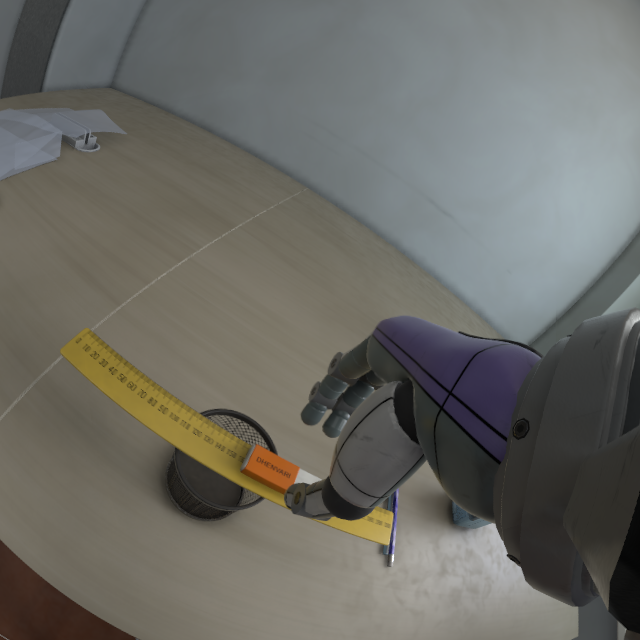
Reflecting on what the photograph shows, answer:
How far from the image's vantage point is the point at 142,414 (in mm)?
181

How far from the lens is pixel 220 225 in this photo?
581 mm

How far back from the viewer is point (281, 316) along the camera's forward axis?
49.4 centimetres

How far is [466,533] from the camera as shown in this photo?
0.364m

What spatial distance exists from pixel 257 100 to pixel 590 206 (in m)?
1.348

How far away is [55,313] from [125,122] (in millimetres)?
861

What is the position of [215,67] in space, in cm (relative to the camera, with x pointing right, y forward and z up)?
(-41.3, 84.2, 99.7)

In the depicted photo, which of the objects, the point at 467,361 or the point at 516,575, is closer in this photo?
the point at 467,361

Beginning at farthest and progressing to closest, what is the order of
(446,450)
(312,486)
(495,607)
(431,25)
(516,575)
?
(431,25) > (516,575) > (495,607) > (312,486) > (446,450)

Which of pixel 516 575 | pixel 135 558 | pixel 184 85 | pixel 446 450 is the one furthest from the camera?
pixel 184 85

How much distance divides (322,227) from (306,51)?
687 mm

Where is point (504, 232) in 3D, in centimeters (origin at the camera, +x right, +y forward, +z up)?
(69.5, 95.4, 32.9)

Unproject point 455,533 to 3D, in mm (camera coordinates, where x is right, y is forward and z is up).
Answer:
(213, 356, -335)

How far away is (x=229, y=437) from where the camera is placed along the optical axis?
0.684ft

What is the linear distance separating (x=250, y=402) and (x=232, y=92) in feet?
3.773

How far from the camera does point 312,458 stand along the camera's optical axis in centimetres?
34.4

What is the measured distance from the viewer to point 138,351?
0.312 m

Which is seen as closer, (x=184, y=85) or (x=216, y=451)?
(x=216, y=451)

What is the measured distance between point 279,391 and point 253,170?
0.807 meters

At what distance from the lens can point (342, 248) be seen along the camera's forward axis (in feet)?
2.693

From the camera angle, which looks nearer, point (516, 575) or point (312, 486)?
point (312, 486)

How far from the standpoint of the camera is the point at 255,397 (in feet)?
1.192

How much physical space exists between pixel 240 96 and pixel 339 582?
4.465 feet
